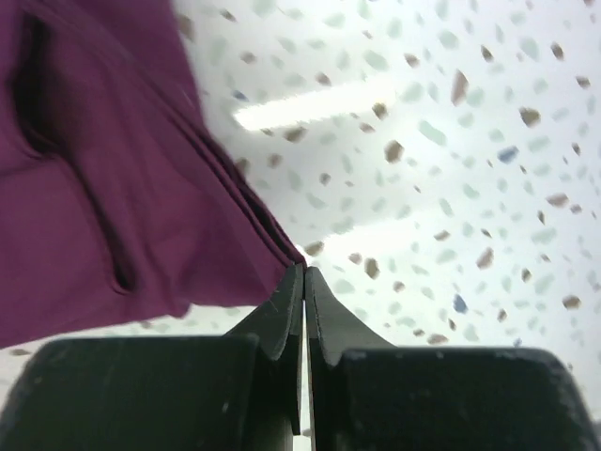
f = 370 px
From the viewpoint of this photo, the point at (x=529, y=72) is 33.0 centimeters away.
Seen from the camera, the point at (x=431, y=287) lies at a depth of 37.2 centimeters.
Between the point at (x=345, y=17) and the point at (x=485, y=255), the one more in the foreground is the point at (x=345, y=17).
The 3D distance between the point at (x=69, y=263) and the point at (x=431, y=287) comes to 33.7 centimeters.
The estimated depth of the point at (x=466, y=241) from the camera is 36.3 centimeters.
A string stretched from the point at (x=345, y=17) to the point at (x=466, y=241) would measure 23.3 centimeters.
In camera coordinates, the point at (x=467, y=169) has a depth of 34.6 centimeters.
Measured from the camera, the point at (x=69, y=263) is 31.7 centimeters away.
